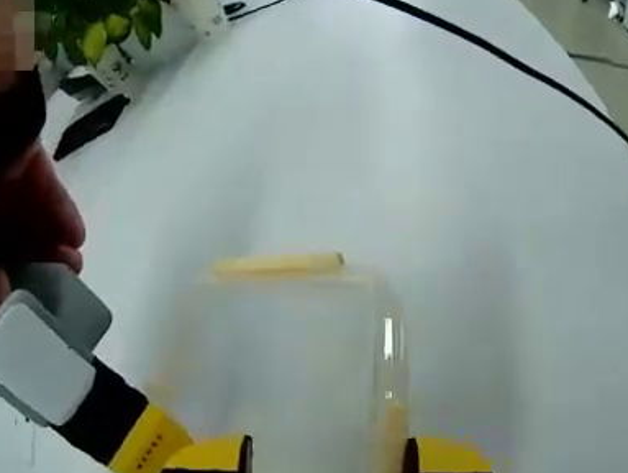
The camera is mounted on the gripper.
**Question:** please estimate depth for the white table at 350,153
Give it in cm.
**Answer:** Close to 26.8cm.

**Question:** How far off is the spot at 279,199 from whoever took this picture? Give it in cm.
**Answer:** I'd estimate 26.4cm.

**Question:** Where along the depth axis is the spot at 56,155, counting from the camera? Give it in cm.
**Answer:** Close to 48.6cm.

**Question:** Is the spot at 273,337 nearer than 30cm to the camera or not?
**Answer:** yep

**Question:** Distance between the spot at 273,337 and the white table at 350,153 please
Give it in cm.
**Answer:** They're about 15.1cm apart.

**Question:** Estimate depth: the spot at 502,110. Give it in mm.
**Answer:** Roughly 252mm.

